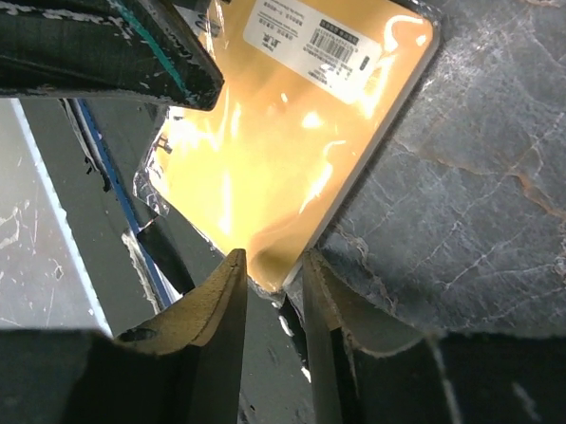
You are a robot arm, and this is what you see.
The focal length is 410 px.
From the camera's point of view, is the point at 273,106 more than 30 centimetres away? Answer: nope
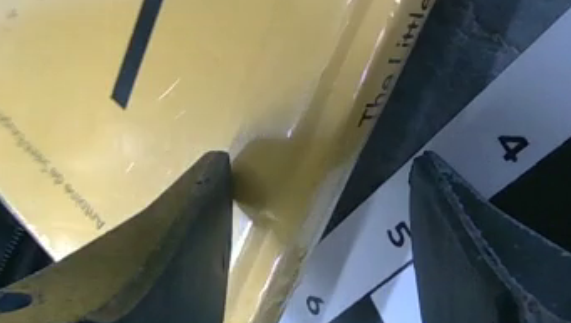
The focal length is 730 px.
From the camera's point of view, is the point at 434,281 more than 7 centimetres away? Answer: yep
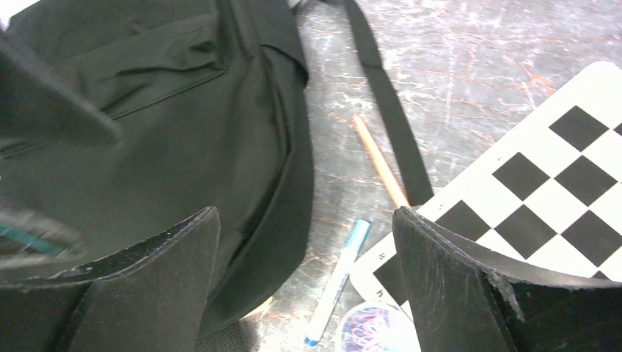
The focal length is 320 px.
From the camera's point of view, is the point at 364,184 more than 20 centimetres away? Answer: yep
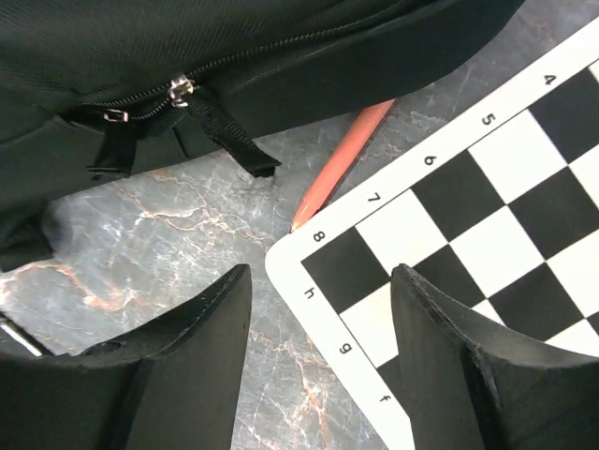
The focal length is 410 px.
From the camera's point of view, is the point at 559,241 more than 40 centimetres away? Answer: nope
